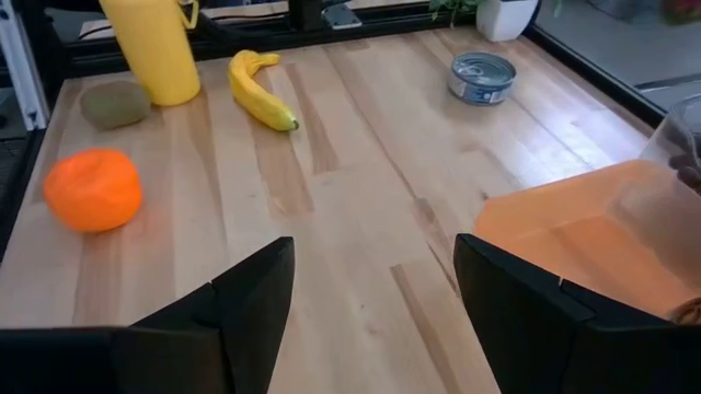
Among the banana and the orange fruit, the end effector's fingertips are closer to the orange fruit.
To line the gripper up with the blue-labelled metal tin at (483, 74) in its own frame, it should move 16.8cm right and 3.7cm up.
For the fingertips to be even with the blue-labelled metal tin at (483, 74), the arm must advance 40.1cm.
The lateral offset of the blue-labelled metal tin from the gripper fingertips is 16.8cm right.
